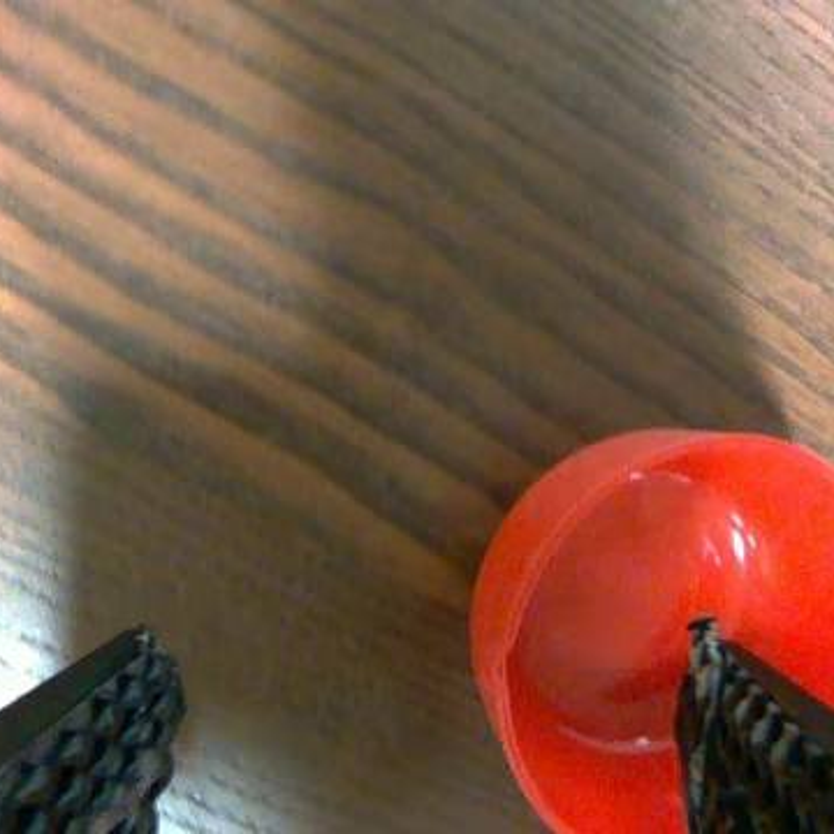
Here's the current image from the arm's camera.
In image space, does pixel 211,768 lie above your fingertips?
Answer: no
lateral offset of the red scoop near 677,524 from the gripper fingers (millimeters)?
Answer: right 43
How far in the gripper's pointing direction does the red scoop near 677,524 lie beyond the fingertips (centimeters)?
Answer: 3.7
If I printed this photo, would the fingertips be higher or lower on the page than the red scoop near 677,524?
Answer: lower
